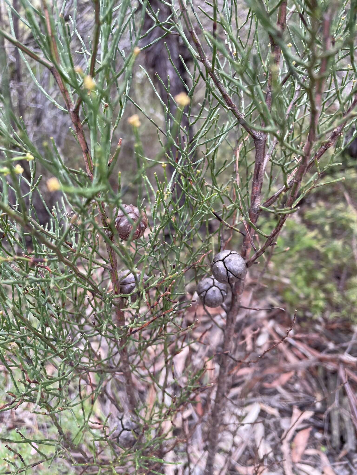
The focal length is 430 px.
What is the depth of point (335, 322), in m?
0.74
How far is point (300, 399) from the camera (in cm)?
64.8
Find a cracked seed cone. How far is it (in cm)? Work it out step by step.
Pixel: (128, 225)
Endpoints: (127, 240), (133, 205)
Span in the image = sqrt((133 - 127)**2 + (240 - 205)**2) = 36 px
Physical span ~ 2.6 cm
Depth = focal length * physical span / span in the image = 430 * 2.6 / 36 = 31.1 cm
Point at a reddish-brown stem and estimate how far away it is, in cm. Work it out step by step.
Pixel: (309, 141)
Endpoints: (250, 265), (330, 12)
Span in the image = sqrt((330 - 250)**2 + (265 - 12)**2) = 265 px
Physical span ~ 16.2 cm
Depth = focal length * physical span / span in the image = 430 * 16.2 / 265 = 26.3 cm
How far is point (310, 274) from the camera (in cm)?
78.4
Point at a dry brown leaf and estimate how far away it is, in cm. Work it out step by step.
Pixel: (300, 444)
Endpoints: (293, 462), (307, 427)
Span in the image = sqrt((307 - 293)**2 + (462 - 427)**2) = 38 px
Physical span ~ 5.2 cm
Depth = focal length * physical span / span in the image = 430 * 5.2 / 38 = 58.8 cm
